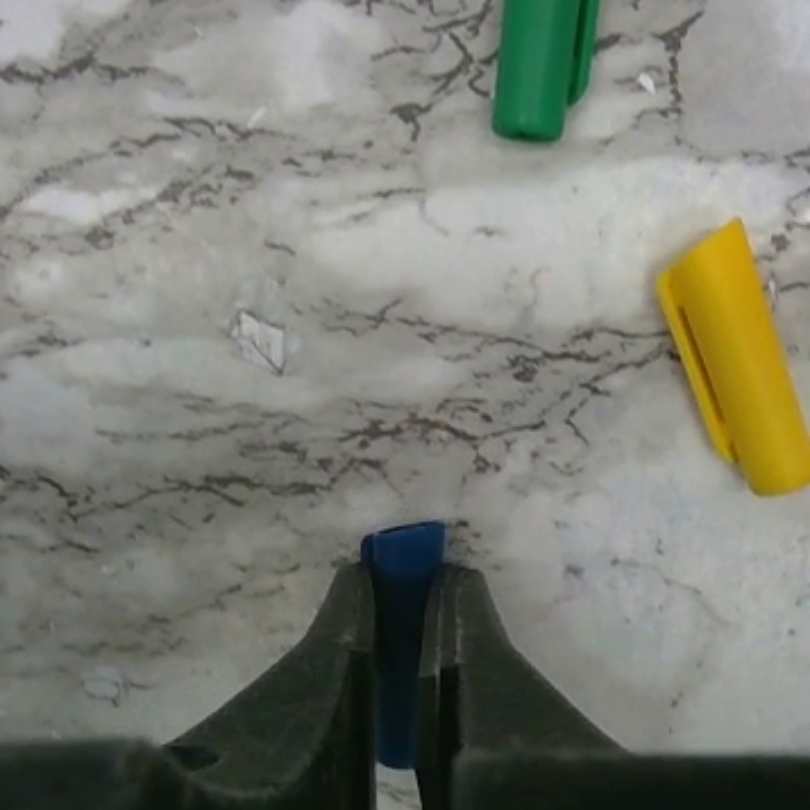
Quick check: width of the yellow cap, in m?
0.014

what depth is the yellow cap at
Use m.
0.132

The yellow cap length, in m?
0.039

